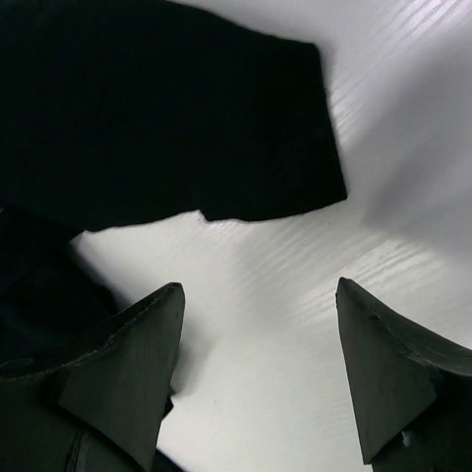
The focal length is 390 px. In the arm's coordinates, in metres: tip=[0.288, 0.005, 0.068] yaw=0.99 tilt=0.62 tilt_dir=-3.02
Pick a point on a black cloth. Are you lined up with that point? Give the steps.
Black cloth: pixel (108, 113)
Going straight down, the gripper lands at: (302, 244)
Offset right in the picture ≈ -0.090 m
Offset up in the picture ≈ 0.061 m
Picture right, in the arm's axes = (cos(yaw), sin(yaw)) = (cos(0.99), sin(0.99)) = (0.549, 0.836)
Picture up, in the arm's axes = (-sin(yaw), cos(yaw)) = (-0.836, 0.549)
Move = offset right * picture right + offset up * picture up = -0.090 * (0.549, 0.836) + 0.061 * (-0.836, 0.549) = (-0.100, -0.042) m
Target = tip + move = (0.288, 0.005) + (-0.100, -0.042) = (0.188, -0.037) m
Length of the move = sqrt((-0.100)^2 + (-0.042)^2) = 0.108 m
Lined up (within 0.02 m)? 0.108 >= 0.02, so no
